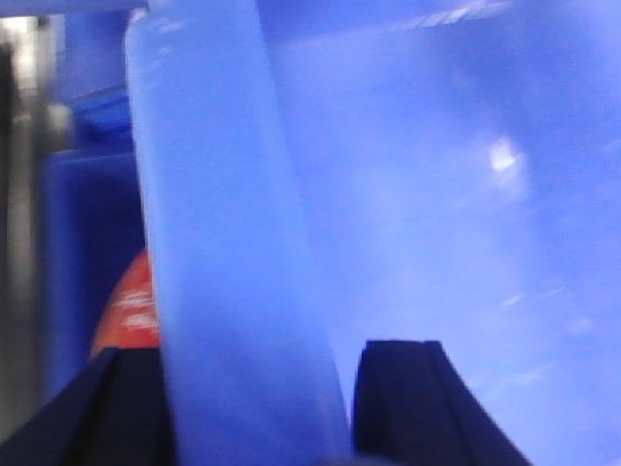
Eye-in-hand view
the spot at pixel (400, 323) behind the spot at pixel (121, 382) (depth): 0.188 m
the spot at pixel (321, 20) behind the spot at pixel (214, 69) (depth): 0.189 m
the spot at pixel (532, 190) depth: 0.289 m
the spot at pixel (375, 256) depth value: 0.287 m
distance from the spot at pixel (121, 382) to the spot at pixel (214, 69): 0.054 m
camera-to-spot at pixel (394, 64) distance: 0.310 m
